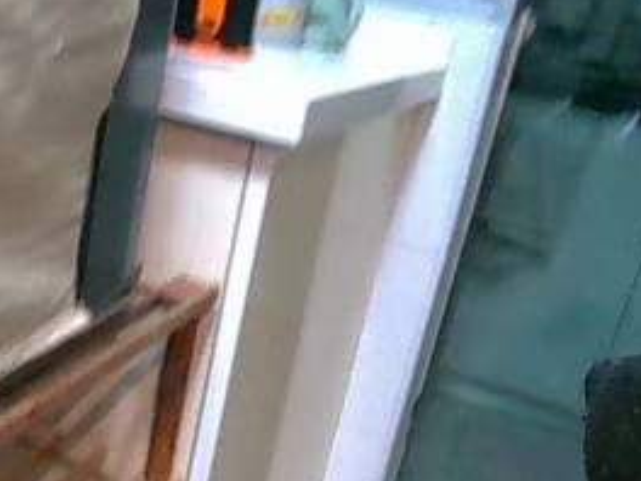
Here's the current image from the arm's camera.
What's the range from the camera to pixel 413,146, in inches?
Depth: 46.0 in.
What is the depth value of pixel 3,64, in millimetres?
413 mm, roughly.
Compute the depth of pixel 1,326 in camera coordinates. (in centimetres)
Depth: 47.9 cm.
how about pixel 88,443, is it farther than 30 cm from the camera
yep
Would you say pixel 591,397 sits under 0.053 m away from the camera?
nope
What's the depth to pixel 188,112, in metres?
About 0.731 m from the camera.
